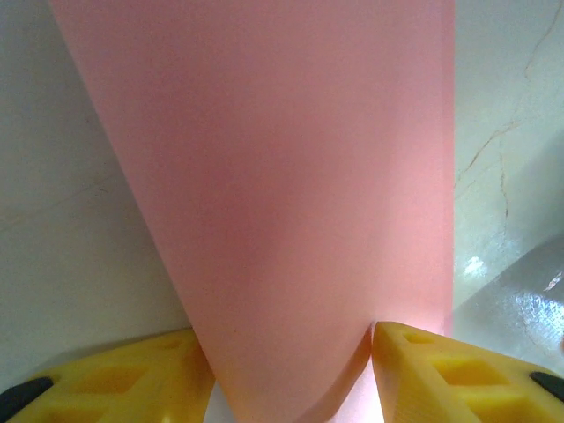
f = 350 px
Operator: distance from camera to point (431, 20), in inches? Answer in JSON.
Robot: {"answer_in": 3.5}
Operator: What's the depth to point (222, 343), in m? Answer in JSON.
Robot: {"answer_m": 0.084}
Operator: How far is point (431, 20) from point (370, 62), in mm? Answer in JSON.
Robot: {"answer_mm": 21}
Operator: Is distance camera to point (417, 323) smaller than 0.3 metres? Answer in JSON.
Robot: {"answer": true}
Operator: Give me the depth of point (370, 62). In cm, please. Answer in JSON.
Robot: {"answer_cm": 8.5}
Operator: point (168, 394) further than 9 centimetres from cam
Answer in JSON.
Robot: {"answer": false}
